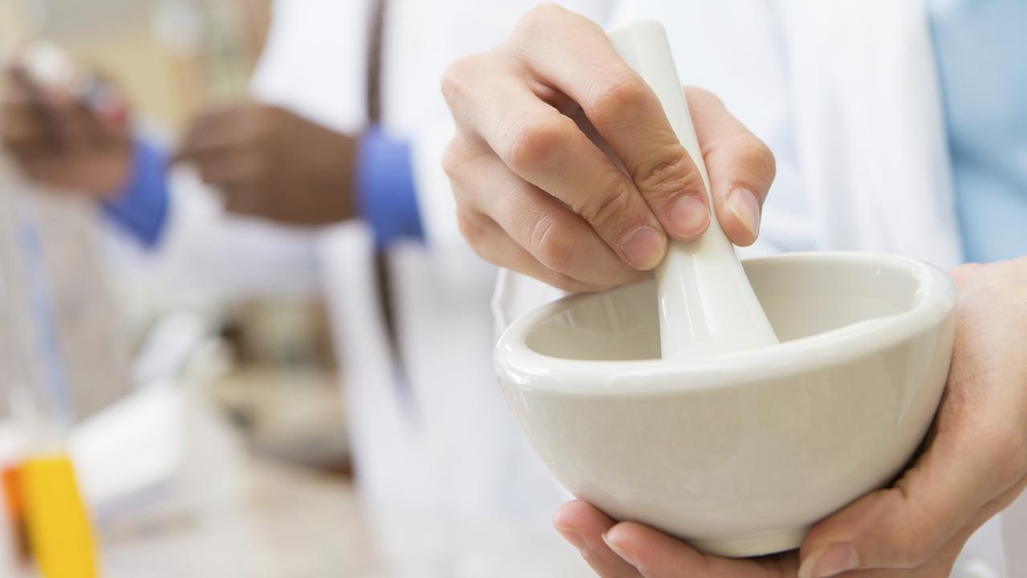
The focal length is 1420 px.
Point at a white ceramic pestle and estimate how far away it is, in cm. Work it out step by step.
Location: (704, 262)
Edge pixels: (643, 24), (720, 351)
Size in the image = sqrt((720 - 643)^2 + (351 - 24)^2) = 336 px
True size ≈ 10.5 cm
Distance = focal length * true size / size in the image = 1420 * 10.5 / 336 = 44.4 cm
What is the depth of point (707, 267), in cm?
44.2
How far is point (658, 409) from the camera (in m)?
0.386
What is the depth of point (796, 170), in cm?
56.3
